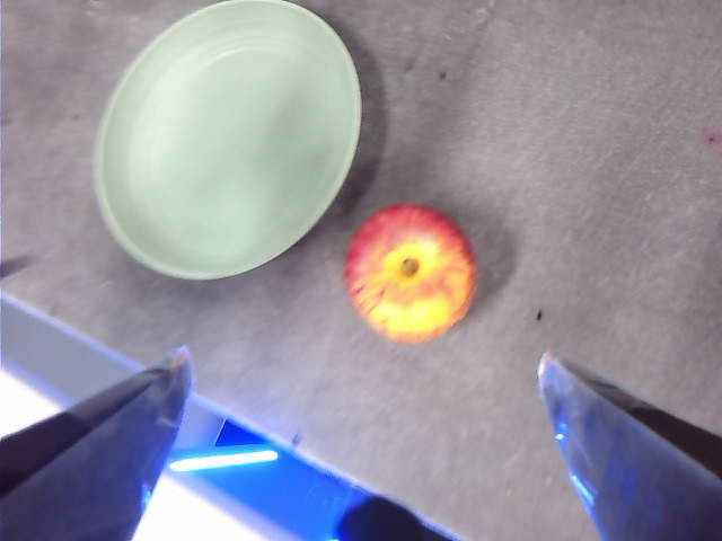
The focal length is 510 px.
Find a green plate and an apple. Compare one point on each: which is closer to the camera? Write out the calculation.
Green plate: pixel (229, 135), depth ≈ 37.3 cm
Apple: pixel (412, 273), depth ≈ 25.2 cm
Compare the depths: 25.2 < 37.3
Answer: apple
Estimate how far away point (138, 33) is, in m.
0.419
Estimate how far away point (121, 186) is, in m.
0.378
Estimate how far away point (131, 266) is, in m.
0.376
